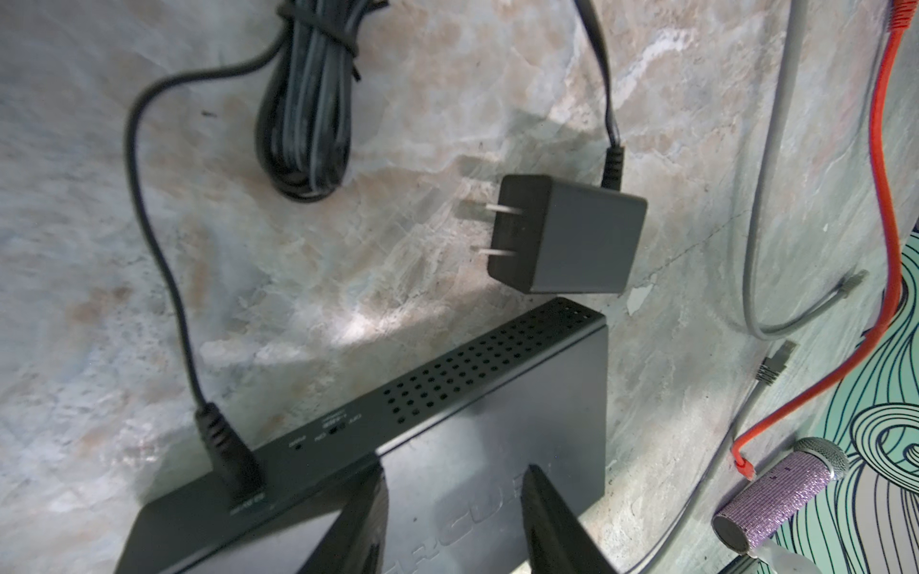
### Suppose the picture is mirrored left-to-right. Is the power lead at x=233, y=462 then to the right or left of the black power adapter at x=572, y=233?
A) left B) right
B)

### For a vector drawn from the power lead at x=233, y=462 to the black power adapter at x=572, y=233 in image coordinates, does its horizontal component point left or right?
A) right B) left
A)

